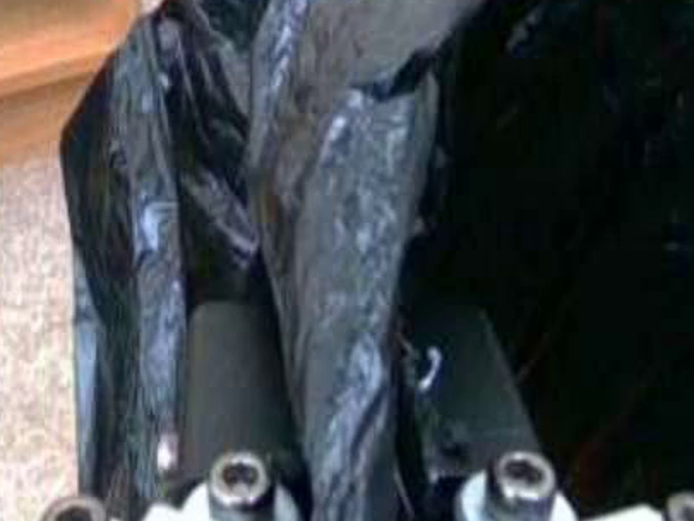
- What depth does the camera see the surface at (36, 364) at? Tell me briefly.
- The depth of the surface at (36, 364) is 22.1 inches.
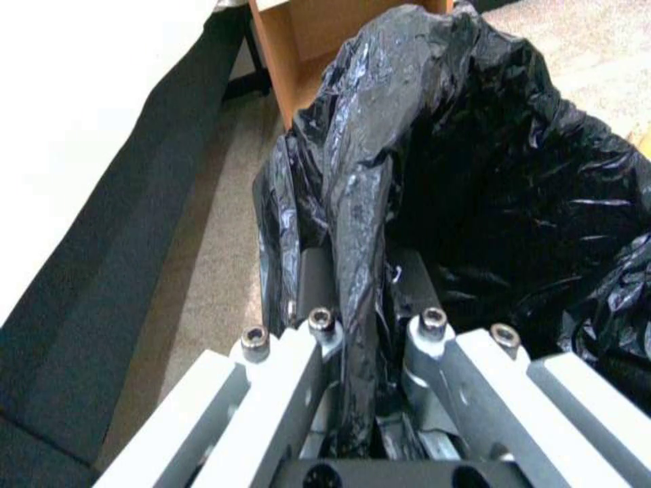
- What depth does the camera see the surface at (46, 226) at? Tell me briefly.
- The depth of the surface at (46, 226) is 10.1 inches.
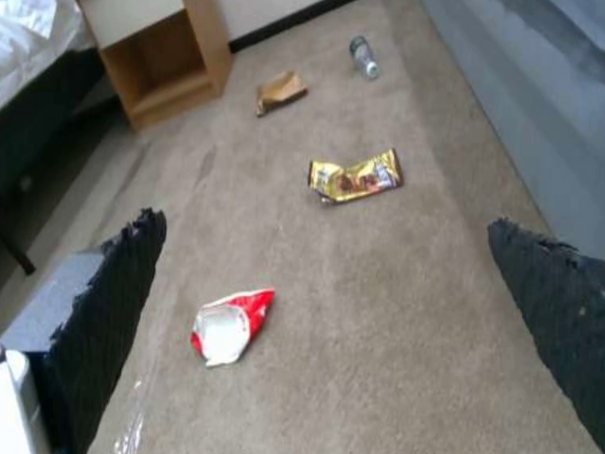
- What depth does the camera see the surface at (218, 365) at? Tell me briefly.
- The depth of the surface at (218, 365) is 26.6 inches.
